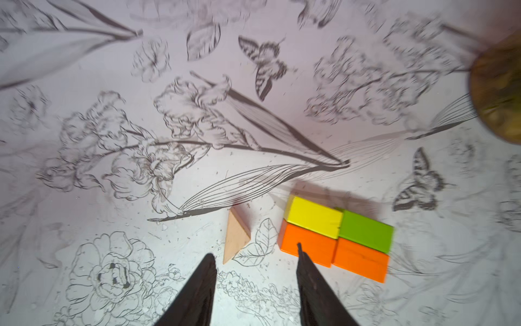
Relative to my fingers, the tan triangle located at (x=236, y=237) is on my left.
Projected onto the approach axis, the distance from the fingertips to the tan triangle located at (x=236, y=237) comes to 10 cm.
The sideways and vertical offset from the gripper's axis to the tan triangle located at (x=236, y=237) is 3 cm left and 9 cm down.
